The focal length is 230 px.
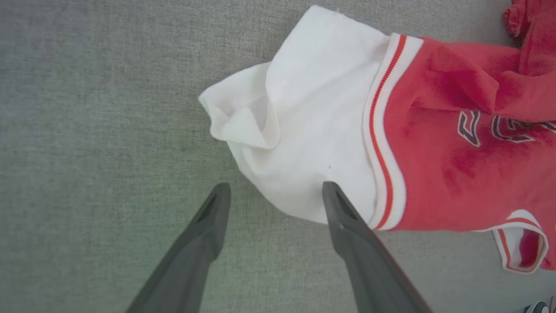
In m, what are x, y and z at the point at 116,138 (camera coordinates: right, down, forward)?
(-0.079, -0.009, 0.112)

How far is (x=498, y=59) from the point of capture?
149mm

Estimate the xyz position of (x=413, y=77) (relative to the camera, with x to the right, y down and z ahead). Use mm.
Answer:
(78, -46, 130)

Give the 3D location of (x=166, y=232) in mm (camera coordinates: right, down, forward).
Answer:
(-57, 39, 120)

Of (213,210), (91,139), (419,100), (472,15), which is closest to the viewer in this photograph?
(213,210)

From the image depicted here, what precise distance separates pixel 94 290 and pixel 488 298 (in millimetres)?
300

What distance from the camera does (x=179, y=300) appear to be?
0.197ft

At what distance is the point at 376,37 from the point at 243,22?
7.6 cm

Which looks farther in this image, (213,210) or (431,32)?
(431,32)

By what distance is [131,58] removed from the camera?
0.113m

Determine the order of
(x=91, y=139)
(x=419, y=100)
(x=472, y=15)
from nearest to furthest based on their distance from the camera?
(x=91, y=139) → (x=419, y=100) → (x=472, y=15)

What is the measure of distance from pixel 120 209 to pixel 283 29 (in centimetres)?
13.0

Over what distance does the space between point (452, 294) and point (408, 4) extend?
8.82 inches

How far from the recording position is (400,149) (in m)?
0.132

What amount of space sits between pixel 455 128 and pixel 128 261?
8.35 inches

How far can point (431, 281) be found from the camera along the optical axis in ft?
0.562

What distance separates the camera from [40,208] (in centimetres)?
10.6

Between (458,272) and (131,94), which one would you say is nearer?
(131,94)

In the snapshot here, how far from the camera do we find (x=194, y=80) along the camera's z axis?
120 mm

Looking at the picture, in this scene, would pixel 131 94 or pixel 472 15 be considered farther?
pixel 472 15

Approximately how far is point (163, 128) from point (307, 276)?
118mm

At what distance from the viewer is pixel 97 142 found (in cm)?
11.0

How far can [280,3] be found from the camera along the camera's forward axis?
0.132 m
